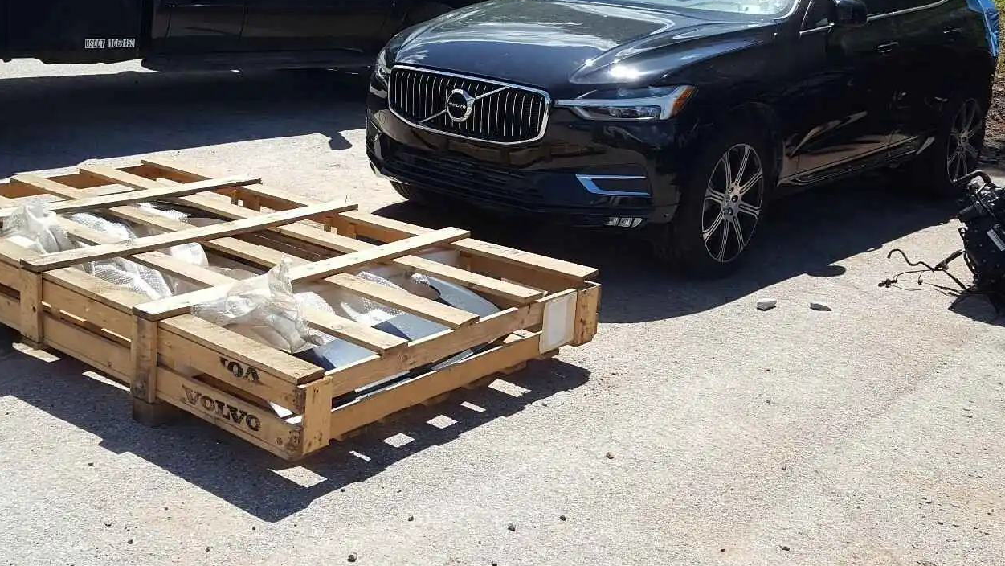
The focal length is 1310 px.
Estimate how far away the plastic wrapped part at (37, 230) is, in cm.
553.5
